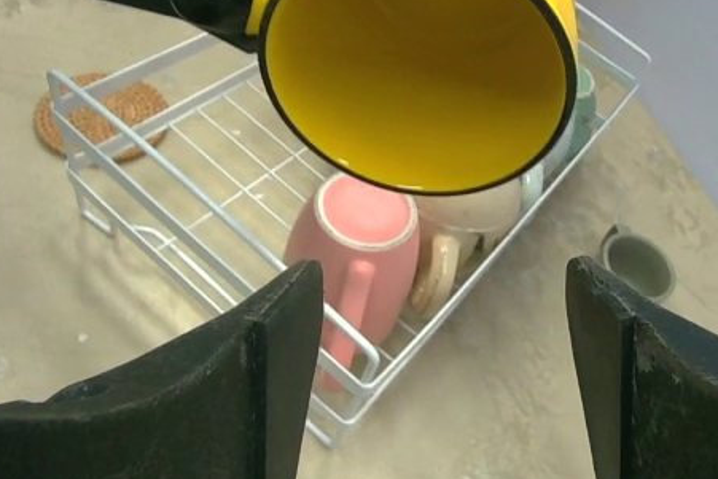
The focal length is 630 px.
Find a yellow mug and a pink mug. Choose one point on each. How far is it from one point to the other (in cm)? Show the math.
Yellow mug: at (417, 31), depth ~ 21.6 cm
Pink mug: at (359, 226), depth ~ 33.7 cm
Gap in the image plane ~ 8.2 cm
Depth gap = 33.7 - 21.6 = 12.1 cm
Total distance = sqrt(gap in the image plane**2 + depth gap**2) = sqrt(8.2**2 + 12.1**2) = 14.6 cm
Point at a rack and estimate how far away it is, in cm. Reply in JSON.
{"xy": [249, 155], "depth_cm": 53.4}
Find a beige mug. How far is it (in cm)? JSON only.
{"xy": [460, 225], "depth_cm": 39.9}
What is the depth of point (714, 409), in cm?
6.7
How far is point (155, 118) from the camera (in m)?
0.458
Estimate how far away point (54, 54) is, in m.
0.538
